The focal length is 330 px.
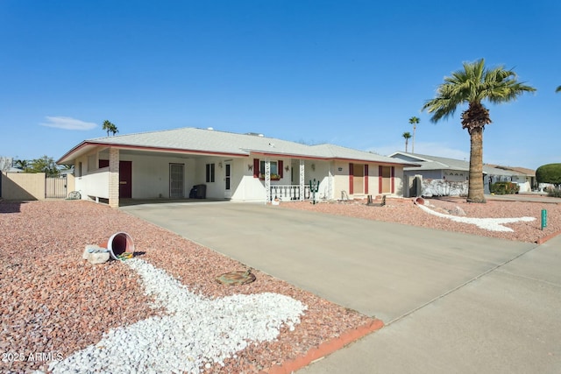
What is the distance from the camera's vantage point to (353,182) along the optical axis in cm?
2327

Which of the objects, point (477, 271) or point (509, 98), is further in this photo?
point (509, 98)

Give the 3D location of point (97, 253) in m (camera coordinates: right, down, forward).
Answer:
(-2.76, 1.00, 5.02)

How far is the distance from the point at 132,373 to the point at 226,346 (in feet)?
2.63

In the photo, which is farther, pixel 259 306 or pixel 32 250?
pixel 32 250

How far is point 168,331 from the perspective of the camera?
3.30 metres

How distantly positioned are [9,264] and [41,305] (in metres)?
2.00

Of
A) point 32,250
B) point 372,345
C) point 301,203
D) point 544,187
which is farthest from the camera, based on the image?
point 544,187

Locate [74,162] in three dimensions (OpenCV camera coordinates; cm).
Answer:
(-1551, -185, 2512)

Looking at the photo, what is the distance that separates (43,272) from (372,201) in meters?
17.6

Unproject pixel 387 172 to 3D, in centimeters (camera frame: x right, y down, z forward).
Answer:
(835, -116, 2589)

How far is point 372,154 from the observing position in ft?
90.3

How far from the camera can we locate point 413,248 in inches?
312

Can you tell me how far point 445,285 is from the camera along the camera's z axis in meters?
5.25

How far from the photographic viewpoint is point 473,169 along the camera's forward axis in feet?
64.5

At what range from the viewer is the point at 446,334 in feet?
12.0

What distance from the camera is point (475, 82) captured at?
1862cm

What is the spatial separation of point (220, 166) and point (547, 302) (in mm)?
17233

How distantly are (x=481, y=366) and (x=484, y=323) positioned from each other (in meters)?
1.07

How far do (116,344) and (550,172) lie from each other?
52.2 metres

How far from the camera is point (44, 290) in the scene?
13.1 ft

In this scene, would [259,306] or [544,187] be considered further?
[544,187]

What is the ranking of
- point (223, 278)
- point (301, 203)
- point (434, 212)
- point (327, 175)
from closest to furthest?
point (223, 278)
point (434, 212)
point (301, 203)
point (327, 175)
